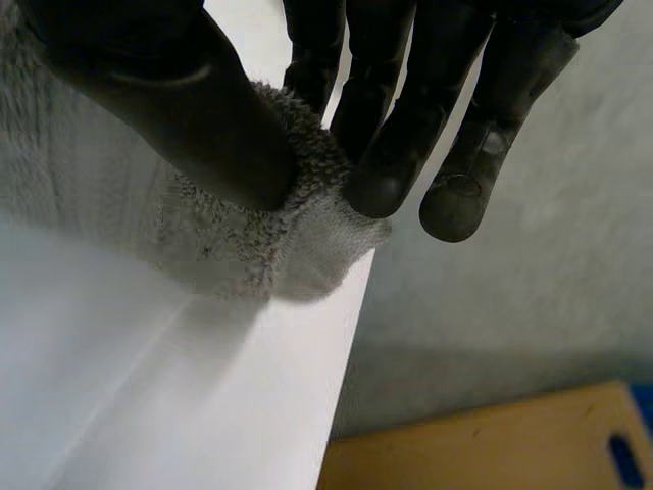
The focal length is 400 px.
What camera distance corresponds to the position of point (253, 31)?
487 mm

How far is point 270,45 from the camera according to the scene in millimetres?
512

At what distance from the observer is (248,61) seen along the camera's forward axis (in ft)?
1.516
